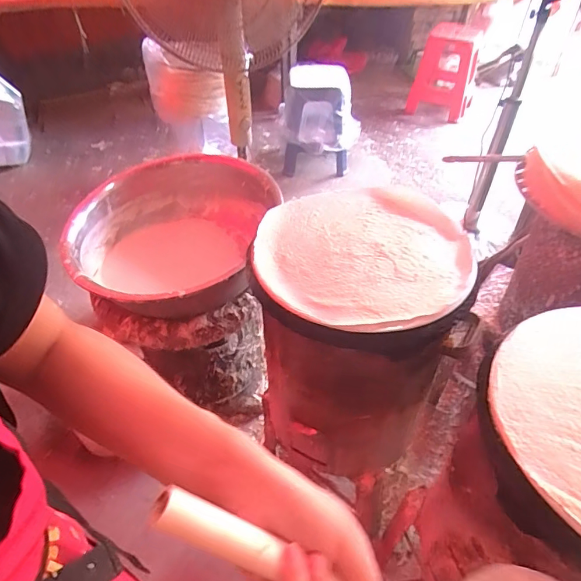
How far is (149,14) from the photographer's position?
3.431 feet

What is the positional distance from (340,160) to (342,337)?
1.755 m

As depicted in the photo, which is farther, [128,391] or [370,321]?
[370,321]

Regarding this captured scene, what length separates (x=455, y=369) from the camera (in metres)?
1.258

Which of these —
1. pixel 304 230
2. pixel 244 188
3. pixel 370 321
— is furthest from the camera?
pixel 244 188

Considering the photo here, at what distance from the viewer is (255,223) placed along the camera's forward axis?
118.6 cm

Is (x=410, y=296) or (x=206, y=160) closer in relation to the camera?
(x=410, y=296)

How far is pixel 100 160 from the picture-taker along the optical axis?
8.462ft

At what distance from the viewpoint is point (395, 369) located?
0.695 metres

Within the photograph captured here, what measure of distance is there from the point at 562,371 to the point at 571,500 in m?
0.172

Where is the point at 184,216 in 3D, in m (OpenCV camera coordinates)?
(-0.298, -0.210, 1.248)

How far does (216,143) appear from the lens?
208.9cm

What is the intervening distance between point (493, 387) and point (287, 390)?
0.377 metres

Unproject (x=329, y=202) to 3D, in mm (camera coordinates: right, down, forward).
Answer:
(76, -173, 872)

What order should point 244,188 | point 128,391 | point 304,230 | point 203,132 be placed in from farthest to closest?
point 203,132 → point 244,188 → point 304,230 → point 128,391

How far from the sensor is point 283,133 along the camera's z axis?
226.8 cm

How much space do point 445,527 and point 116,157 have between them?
8.438ft

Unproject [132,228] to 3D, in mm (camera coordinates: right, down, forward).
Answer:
(-444, -175, 1246)

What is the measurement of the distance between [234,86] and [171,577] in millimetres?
1232

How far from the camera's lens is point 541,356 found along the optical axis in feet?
1.955

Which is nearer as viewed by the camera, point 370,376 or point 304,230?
point 370,376

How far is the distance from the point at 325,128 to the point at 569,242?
5.351ft

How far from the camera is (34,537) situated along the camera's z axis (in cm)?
23.1
